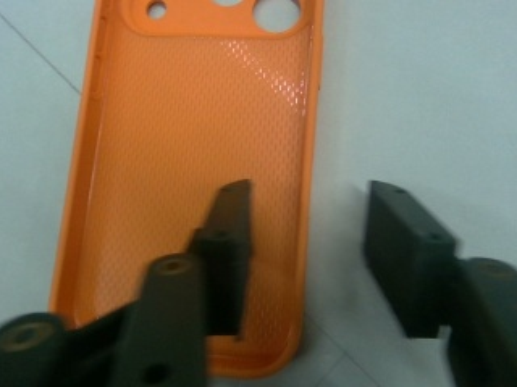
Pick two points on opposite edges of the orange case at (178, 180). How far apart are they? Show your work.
True size ≈ 7.7 cm
Endpoints: (69, 173), (309, 190)
Size in pixels = √((309 − 69)² + (190 − 173)²) = 241 px
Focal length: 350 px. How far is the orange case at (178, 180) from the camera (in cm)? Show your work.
Distance from the camera = focal length × true size / size in pixels = 350 × 7.7 / 241 = 11.2 cm
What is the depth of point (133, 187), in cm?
11.5
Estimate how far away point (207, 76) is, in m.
0.119
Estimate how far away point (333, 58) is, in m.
0.118
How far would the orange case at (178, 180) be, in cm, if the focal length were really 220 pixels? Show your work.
Distance from the camera = focal length × true size / size in pixels = 220 × 7.7 / 241 = 7.0 cm
